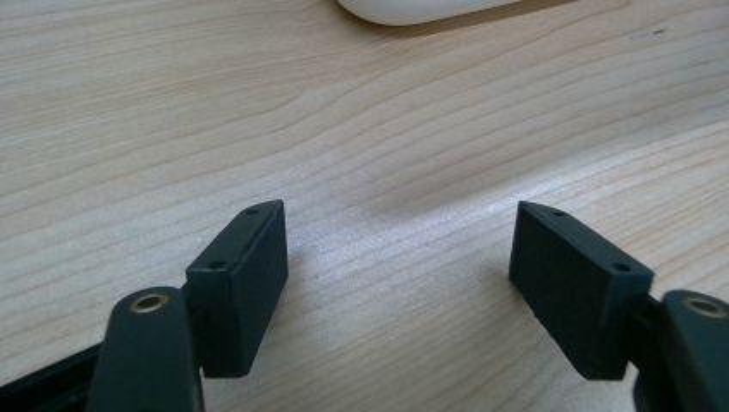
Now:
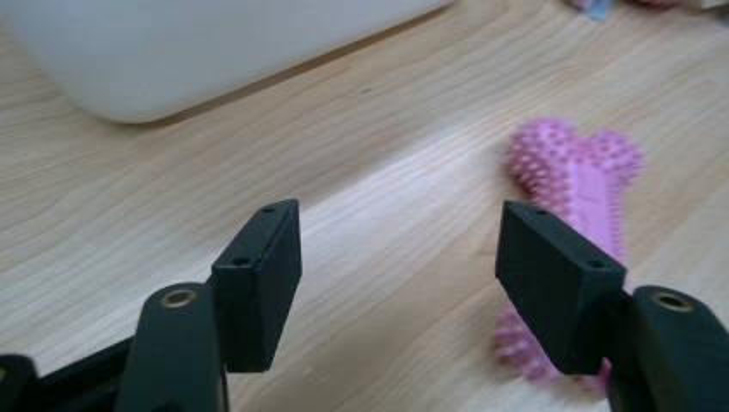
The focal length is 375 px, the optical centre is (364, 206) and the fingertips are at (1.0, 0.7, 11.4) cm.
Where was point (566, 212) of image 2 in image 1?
out of view
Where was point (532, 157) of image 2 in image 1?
out of view
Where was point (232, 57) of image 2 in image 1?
out of view
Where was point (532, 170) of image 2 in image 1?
out of view
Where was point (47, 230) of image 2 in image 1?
[282, 129]
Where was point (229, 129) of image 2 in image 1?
[489, 51]
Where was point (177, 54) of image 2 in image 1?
out of view
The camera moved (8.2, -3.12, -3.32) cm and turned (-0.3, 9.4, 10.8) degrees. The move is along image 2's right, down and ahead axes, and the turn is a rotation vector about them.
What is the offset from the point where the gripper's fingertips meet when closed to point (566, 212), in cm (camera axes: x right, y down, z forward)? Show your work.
Same point in image 1: out of view, so can't triangulate
Depth ≈ 15.1 cm
Right of the camera = (x - centre x) · depth / focal length = (566 - 364) · 15.1 / 375 = 8.1 cm
Down from the camera = (y - centre y) · depth / focal length = (212 - 206) · 15.1 / 375 = 0.2 cm
From the fingertips = (right, down, depth) - fingertips = (8.1, 0.2, 15.1) - (1.0, 0.7, 11.4) = (7.1, -0.5, 3.7) cm
Between the fingers? no
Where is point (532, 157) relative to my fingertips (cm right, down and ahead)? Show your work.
Same point in image 1: out of view, so can't triangulate
Depth ≈ 16.9 cm
Right of the camera = (x - centre x) · depth / focal length = (532 - 364) · 16.9 / 375 = 7.6 cm
Down from the camera = (y - centre y) · depth / focal length = (157 - 206) · 16.9 / 375 = -2.2 cm
From the fingertips = (right, down, depth) - fingertips = (7.6, -2.2, 16.9) - (1.0, 0.7, 11.4) = (6.6, -2.9, 5.5) cm
Between the fingers? no
